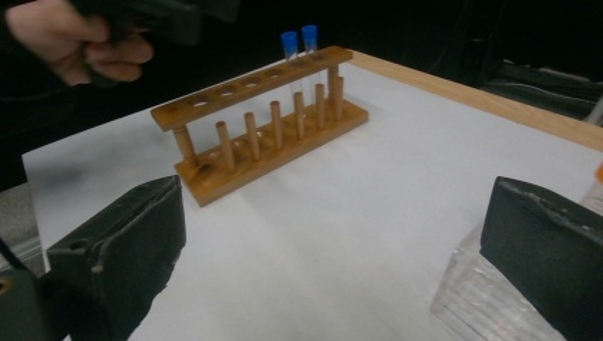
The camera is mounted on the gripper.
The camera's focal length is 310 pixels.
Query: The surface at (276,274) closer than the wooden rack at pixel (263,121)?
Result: yep
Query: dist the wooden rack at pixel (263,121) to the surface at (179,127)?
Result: Measured in 3D, the distance from the wooden rack at pixel (263,121) to the surface at (179,127) is 149mm.
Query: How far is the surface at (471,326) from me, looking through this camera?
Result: From the viewpoint of this photo, the surface at (471,326) is 206mm away.
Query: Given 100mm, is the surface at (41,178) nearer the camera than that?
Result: nope
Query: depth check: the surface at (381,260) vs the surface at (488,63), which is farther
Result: In terms of distance to the camera, between the surface at (381,260) and the surface at (488,63) the larger belongs to the surface at (488,63).
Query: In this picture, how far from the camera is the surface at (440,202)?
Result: The camera sees the surface at (440,202) at a depth of 294mm.
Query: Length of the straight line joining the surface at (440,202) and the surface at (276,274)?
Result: Between the surface at (440,202) and the surface at (276,274), the distance is 168mm.
